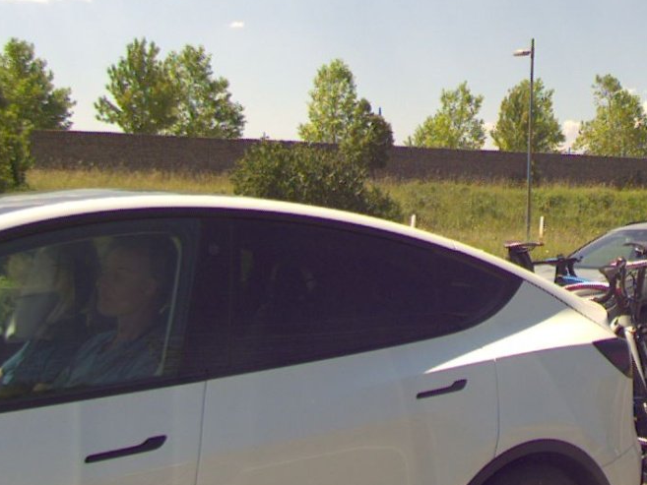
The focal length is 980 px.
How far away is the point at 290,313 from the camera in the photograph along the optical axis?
3144 millimetres

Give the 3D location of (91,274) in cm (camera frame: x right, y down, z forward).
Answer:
(-59, 8, 268)

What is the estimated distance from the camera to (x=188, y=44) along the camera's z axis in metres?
69.5

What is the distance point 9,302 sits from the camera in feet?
8.51

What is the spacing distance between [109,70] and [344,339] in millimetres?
43912

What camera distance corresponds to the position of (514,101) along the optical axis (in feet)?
175

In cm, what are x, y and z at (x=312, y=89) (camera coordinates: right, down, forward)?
(-59, -1104, 7393)

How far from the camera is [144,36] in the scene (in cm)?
4632

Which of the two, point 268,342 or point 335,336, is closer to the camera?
point 335,336

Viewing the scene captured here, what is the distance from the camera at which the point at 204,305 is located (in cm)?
278

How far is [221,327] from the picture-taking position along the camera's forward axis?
136 inches

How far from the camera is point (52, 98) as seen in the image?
213 ft

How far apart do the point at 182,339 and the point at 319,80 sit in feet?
230

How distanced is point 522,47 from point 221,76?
137ft

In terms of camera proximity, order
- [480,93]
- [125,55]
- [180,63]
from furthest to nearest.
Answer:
[480,93] → [180,63] → [125,55]

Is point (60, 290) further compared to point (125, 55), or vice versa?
point (125, 55)

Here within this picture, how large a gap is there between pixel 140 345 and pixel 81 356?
0.26 m

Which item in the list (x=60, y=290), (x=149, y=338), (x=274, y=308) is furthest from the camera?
(x=149, y=338)

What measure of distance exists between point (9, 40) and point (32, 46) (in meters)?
1.30

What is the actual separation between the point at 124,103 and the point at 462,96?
1491 inches

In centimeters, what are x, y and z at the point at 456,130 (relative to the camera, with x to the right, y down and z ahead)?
(1050, -848, 7603)

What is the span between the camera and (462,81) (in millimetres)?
76848

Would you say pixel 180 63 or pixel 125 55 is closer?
pixel 125 55
